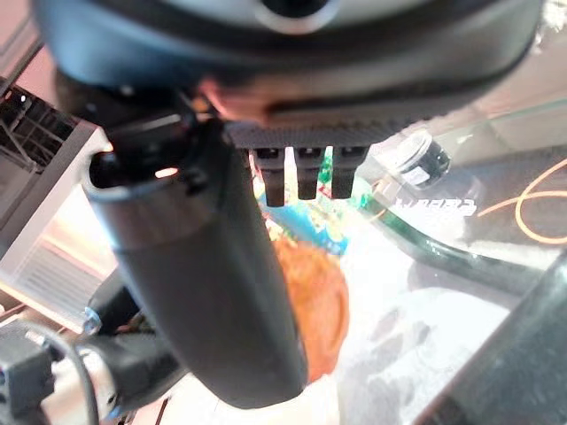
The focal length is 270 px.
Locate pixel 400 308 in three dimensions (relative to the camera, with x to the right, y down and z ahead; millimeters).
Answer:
(153, 115, 342)

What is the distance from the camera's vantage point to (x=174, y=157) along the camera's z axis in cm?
5.2

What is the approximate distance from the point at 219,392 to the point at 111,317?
17.9 centimetres

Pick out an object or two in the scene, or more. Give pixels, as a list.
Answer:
- pineapple [312,302]

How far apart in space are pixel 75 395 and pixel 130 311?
0.066 m

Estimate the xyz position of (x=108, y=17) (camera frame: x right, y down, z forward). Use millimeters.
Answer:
(-23, -27, 36)

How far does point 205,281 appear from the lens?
6.1cm

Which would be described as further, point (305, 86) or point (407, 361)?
point (407, 361)

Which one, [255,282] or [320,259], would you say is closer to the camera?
[255,282]

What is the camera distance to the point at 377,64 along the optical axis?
1.54 inches

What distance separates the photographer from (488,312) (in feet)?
0.797

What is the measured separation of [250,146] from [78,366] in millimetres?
199

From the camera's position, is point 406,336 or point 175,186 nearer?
point 175,186

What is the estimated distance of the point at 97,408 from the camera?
17.8cm

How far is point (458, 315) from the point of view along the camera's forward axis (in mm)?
268

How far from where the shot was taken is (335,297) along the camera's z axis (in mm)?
136

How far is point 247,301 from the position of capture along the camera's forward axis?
6.7 centimetres
